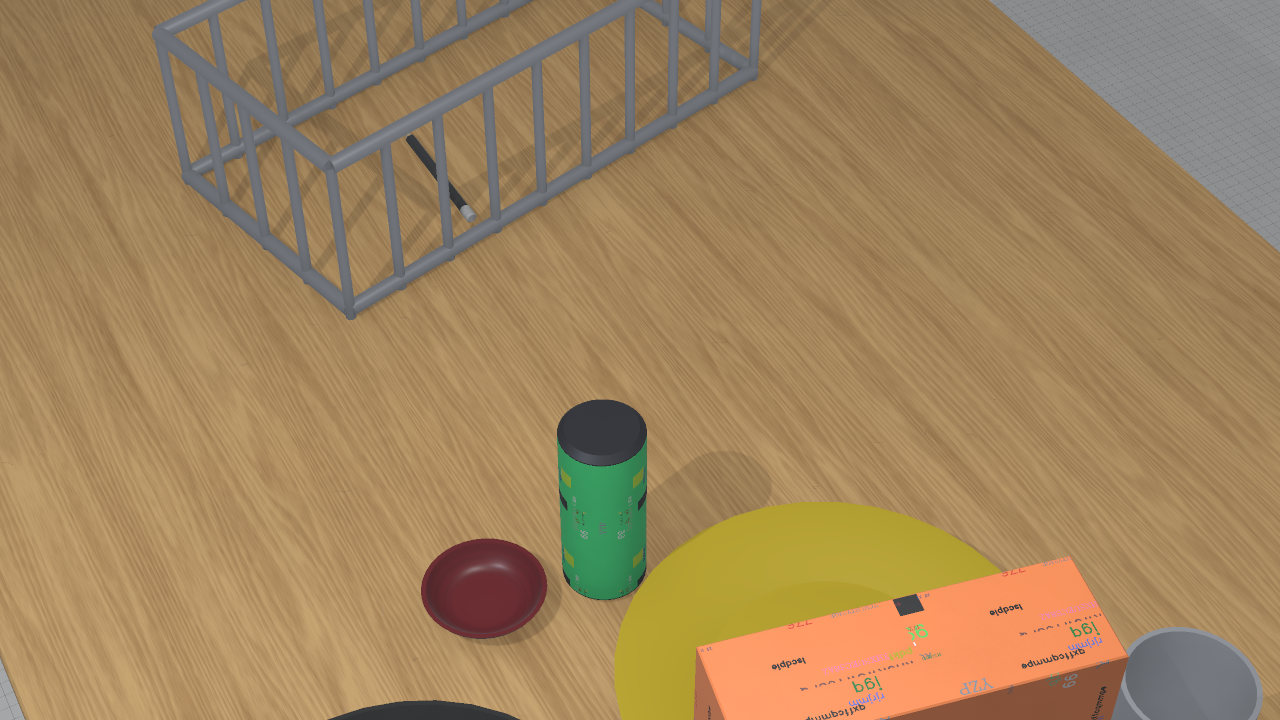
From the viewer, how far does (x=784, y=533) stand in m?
1.281

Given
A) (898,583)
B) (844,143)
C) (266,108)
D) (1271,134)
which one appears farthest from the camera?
(1271,134)

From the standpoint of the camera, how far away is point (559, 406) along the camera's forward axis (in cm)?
137.6

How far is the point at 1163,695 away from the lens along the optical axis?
1143 millimetres

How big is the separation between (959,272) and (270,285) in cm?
50.2

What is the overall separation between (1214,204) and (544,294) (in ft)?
1.688

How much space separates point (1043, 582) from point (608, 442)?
0.336 m

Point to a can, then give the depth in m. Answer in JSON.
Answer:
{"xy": [603, 498], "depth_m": 1.185}

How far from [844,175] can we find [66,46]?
0.653m

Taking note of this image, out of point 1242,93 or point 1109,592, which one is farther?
point 1242,93

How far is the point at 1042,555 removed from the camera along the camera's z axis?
1.285 meters

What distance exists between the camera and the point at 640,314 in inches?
56.71

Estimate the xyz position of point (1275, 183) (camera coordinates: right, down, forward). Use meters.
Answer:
(0.841, -0.233, 2.662)

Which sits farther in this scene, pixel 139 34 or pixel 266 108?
pixel 139 34

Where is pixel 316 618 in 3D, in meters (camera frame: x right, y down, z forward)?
(-0.201, 0.160, 1.249)

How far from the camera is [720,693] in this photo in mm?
864

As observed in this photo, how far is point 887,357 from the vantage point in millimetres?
1410

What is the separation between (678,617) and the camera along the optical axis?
1.236 m
